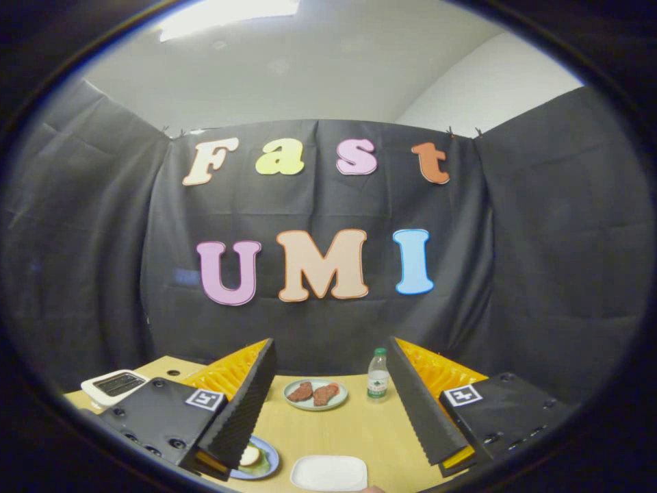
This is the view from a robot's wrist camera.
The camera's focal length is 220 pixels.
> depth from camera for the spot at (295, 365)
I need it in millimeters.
819 mm.
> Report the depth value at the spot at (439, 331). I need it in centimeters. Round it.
The spot at (439, 331) sits about 85 cm away.
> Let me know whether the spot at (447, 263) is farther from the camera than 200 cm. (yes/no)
no
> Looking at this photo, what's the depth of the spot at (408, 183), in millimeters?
The depth is 1012 mm.
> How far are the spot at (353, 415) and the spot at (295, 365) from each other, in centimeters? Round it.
42 cm
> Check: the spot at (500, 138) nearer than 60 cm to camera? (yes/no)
no
